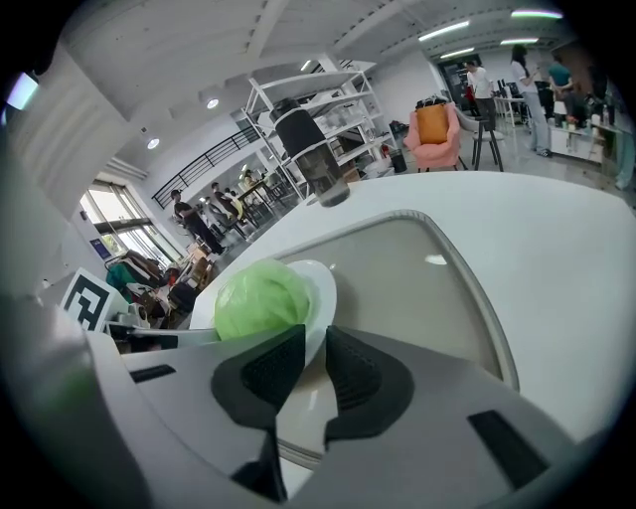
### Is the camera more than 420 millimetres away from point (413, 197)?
No

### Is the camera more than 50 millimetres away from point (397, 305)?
Yes

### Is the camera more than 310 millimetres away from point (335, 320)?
No

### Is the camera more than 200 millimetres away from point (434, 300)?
No

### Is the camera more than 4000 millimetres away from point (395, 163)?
No

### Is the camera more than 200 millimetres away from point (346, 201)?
Yes

